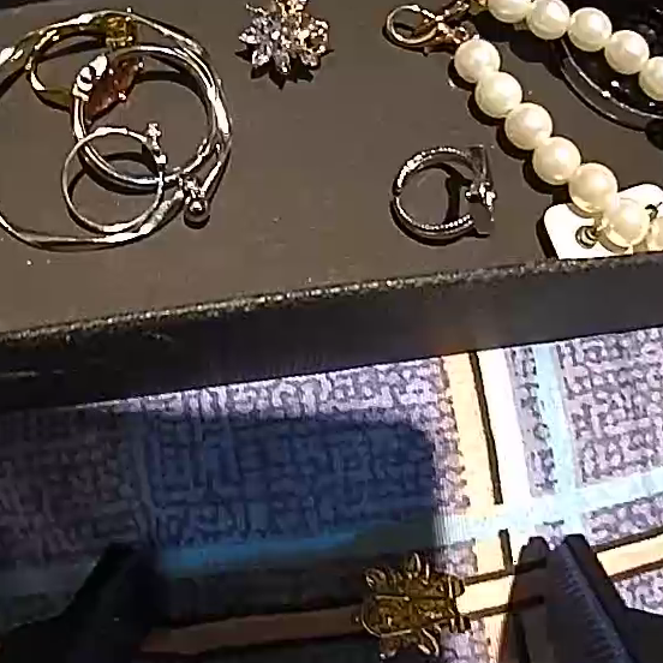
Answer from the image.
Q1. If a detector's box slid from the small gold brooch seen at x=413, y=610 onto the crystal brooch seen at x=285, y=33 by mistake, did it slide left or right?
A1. Left

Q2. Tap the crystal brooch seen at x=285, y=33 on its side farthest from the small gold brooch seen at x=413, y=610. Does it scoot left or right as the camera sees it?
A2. Right

